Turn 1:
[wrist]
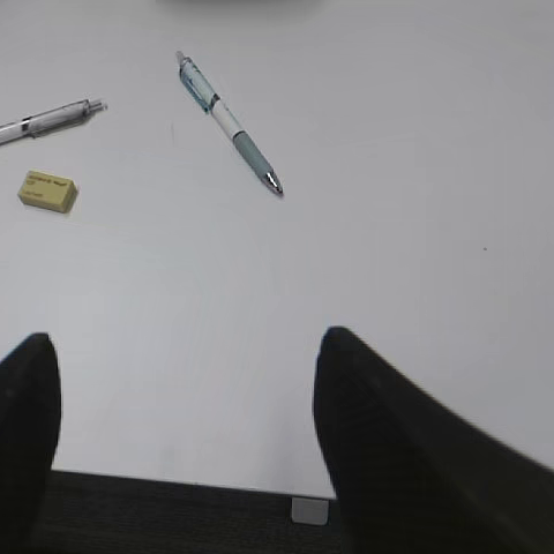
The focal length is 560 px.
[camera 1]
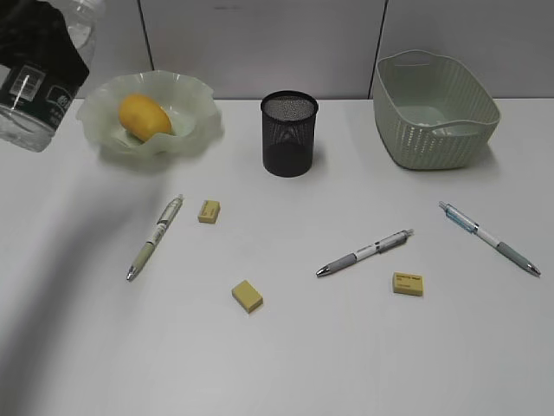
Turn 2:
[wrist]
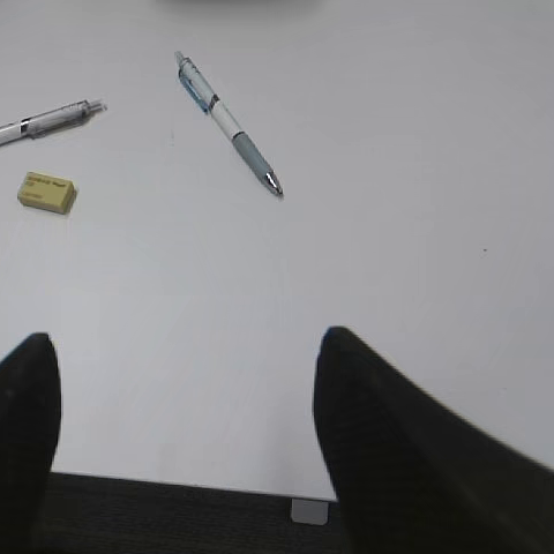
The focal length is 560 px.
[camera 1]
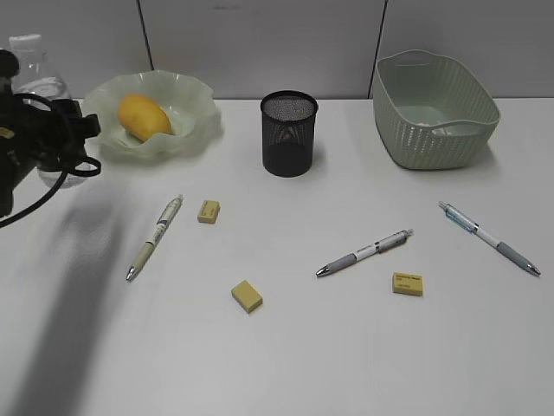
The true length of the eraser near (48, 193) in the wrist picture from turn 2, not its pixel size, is 37 millimeters.
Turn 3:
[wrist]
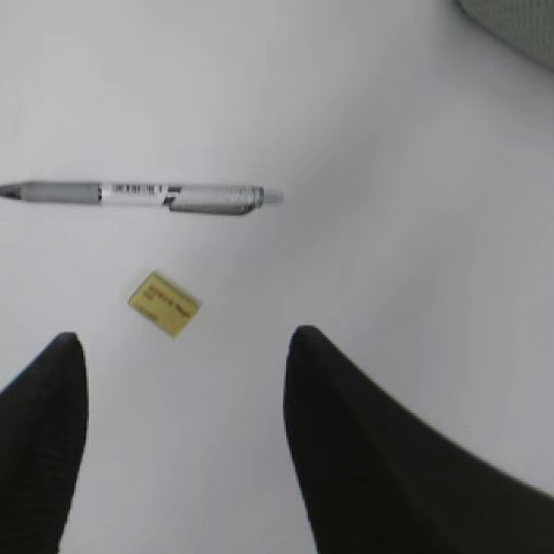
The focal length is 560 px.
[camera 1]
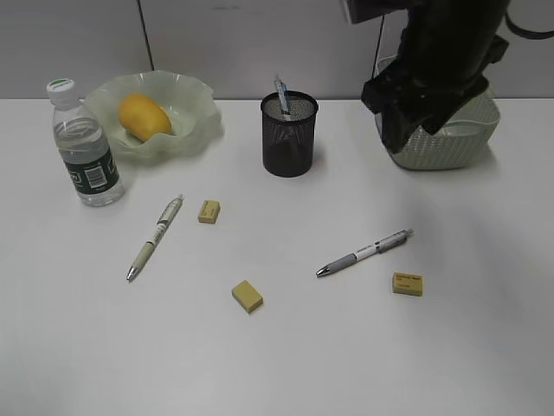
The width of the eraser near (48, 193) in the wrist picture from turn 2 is 24 millimeters.
